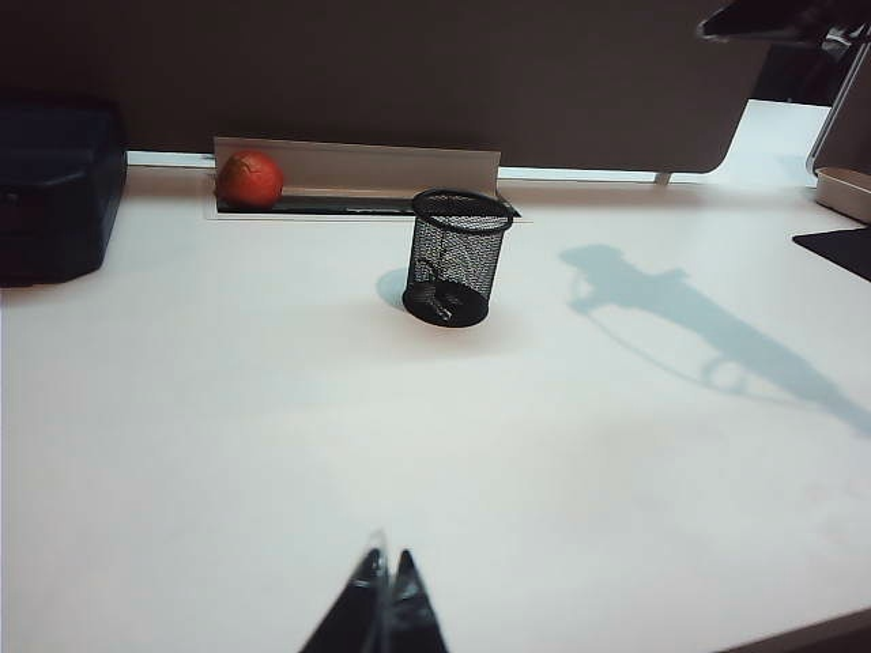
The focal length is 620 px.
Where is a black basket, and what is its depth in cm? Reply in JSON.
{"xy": [460, 225], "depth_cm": 54.0}
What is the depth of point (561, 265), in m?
0.701
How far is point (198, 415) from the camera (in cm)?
41.8
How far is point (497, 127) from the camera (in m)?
0.860
